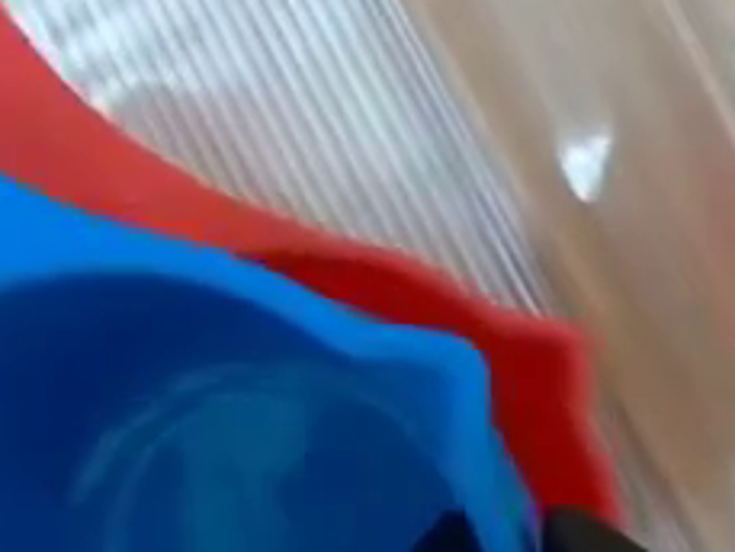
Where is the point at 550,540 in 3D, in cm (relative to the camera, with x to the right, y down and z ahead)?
(1.7, 2.5, 9.5)

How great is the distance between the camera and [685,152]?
0.612 ft

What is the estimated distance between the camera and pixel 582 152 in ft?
0.622

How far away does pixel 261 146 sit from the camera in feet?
0.655

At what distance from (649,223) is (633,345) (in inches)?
0.87

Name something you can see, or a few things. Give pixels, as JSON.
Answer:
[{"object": "blue cup", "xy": [88, 527]}, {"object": "red cup", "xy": [444, 312]}]

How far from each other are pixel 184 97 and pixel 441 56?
4.9 cm

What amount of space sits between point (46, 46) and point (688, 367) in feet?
0.445

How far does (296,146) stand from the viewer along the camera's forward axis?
0.198m

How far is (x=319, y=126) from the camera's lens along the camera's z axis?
0.649ft

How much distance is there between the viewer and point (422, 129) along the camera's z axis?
194 millimetres

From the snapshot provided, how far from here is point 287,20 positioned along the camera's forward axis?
19.9 cm

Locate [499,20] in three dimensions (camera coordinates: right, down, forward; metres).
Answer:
(0.024, -0.046, 0.193)

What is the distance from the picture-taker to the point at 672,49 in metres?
0.188
